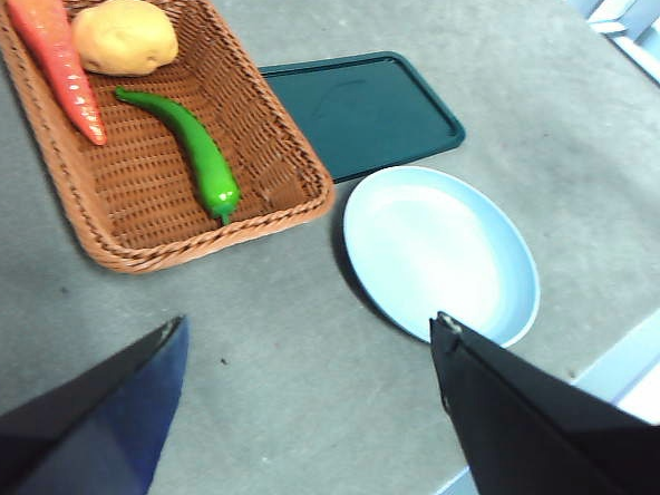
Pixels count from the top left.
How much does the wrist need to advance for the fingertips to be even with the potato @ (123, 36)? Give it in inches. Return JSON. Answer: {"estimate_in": 13.5}
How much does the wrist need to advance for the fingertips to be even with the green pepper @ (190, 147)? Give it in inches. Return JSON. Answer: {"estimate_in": 11.8}
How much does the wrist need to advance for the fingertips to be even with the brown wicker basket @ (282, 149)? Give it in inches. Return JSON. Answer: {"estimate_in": 12.5}
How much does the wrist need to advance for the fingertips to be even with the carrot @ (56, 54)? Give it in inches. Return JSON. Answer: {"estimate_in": 12.1}
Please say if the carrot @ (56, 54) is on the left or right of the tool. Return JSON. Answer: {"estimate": "left"}
